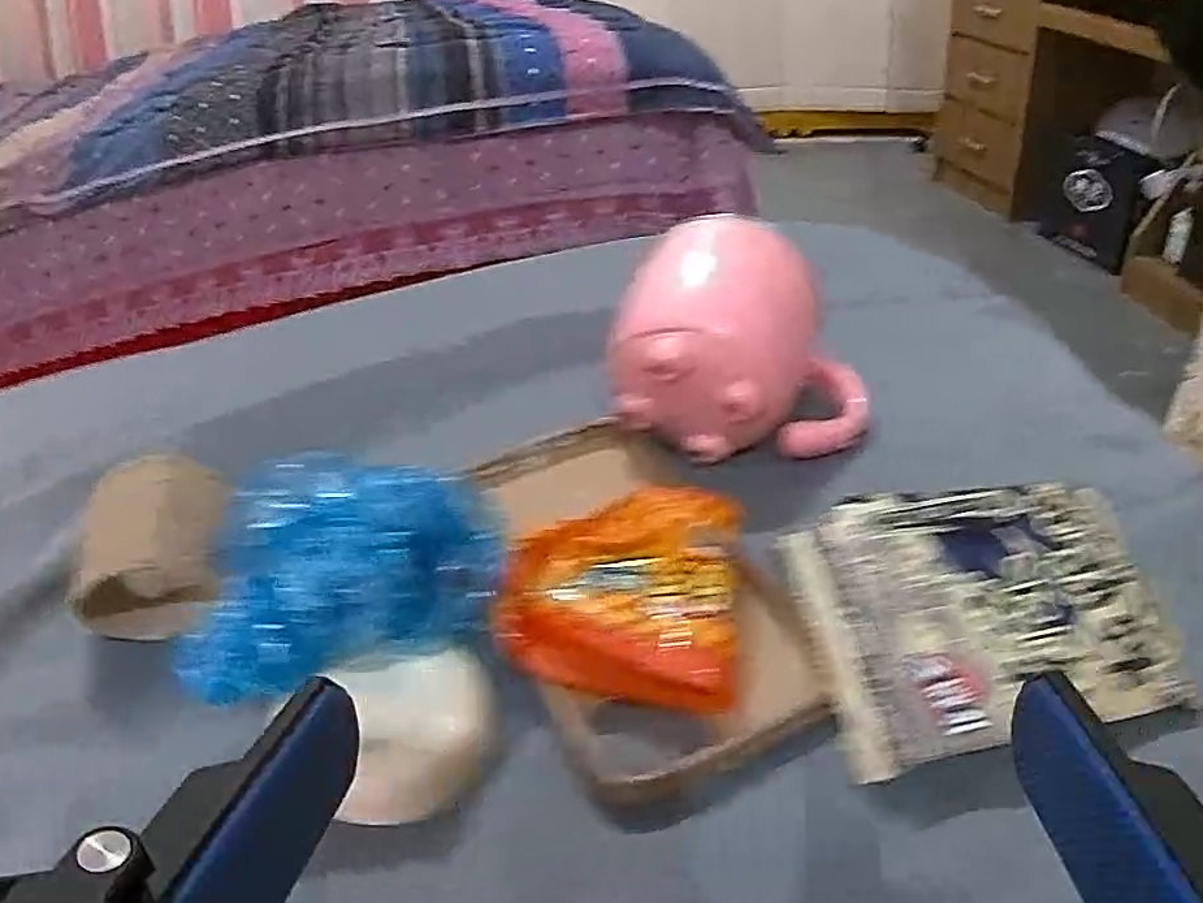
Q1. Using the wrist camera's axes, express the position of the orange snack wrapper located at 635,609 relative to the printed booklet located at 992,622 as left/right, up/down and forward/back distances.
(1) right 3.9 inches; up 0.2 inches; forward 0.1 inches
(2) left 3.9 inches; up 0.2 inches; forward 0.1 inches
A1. (2)

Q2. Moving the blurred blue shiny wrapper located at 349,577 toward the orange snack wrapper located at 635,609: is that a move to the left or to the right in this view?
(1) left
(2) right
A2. (2)

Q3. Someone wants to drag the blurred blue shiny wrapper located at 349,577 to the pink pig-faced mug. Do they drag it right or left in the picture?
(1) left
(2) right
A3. (2)

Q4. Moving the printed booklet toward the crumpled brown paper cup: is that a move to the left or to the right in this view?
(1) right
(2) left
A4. (2)

